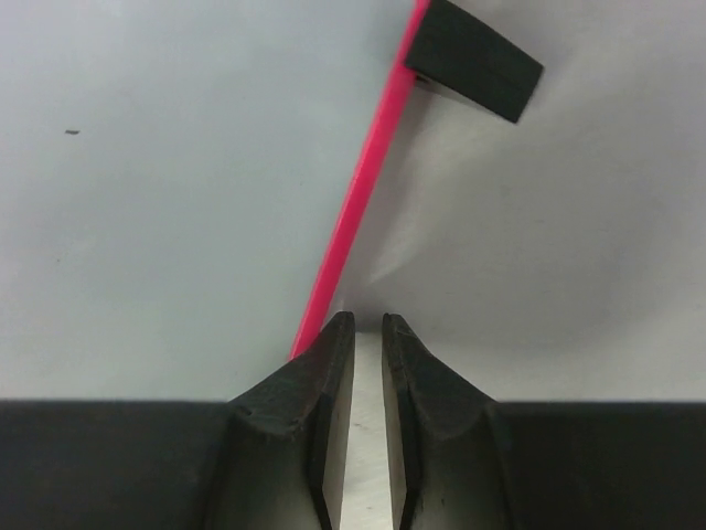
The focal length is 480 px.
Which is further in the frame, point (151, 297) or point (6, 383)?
point (6, 383)

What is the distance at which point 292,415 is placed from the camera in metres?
0.070

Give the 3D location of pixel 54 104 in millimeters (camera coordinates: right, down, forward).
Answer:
(-87, -47, 143)

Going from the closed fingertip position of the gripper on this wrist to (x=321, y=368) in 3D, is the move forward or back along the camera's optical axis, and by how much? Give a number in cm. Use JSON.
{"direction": "back", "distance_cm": 5.3}

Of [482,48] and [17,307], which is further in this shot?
[17,307]

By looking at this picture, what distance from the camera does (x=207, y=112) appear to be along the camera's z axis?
13.5cm

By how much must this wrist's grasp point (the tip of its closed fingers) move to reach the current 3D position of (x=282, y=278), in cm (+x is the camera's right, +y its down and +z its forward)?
(-2.6, -1.4, 0.1)

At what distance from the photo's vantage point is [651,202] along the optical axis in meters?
0.122

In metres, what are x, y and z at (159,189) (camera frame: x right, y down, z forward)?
(-0.058, -0.023, 0.146)

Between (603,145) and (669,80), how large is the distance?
0.067 ft

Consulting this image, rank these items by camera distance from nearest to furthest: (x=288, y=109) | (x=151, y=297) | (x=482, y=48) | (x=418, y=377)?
(x=418, y=377) → (x=482, y=48) → (x=288, y=109) → (x=151, y=297)

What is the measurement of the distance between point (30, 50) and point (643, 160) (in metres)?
0.171

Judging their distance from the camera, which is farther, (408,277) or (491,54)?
(408,277)

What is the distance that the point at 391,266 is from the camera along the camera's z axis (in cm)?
14.2

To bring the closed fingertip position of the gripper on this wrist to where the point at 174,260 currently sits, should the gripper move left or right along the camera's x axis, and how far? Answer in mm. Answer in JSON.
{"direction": "left", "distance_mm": 61}

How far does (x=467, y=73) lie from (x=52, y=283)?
5.91 inches

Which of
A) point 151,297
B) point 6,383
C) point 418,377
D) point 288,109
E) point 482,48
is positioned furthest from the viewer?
point 6,383

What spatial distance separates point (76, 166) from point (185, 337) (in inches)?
2.49

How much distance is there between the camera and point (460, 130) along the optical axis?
12.5 cm

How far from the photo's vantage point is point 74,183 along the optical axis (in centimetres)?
15.2

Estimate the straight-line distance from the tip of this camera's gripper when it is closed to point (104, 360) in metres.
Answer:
0.098

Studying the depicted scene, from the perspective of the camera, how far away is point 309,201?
0.139 metres

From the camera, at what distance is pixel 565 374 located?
144 millimetres

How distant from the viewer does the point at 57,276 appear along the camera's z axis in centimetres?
16.6

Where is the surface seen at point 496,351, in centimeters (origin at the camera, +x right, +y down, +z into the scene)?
(4.5, 2.7, 14.6)

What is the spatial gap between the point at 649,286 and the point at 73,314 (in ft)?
0.608
